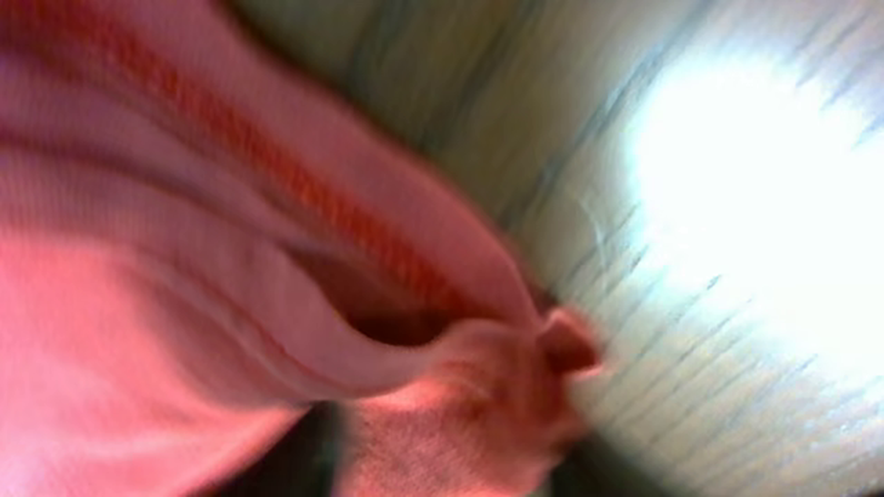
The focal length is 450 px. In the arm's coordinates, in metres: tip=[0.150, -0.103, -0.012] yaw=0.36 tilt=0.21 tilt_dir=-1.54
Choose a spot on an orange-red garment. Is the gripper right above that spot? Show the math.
Orange-red garment: pixel (253, 274)
Where the gripper would land: (437, 410)
Error right in the image ≈ -0.032 m
Error up in the image ≈ 0.035 m
Image right, in the arm's axes = (cos(yaw), sin(yaw)) = (cos(0.36), sin(0.36)) = (0.936, 0.352)
Image up, in the arm's axes = (-sin(yaw), cos(yaw)) = (-0.352, 0.936)
Move = error right × image right + error up × image up = -0.032 × (0.936, 0.352) + 0.035 × (-0.352, 0.936) = (-0.042, 0.021) m
Target = tip + move = (0.150, -0.103) + (-0.042, 0.021) = (0.108, -0.082) m
Length of the move = √((-0.042)² + 0.021²) = 0.047 m
Lined up (within 0.02 m)? 0.047 ≥ 0.02, so no
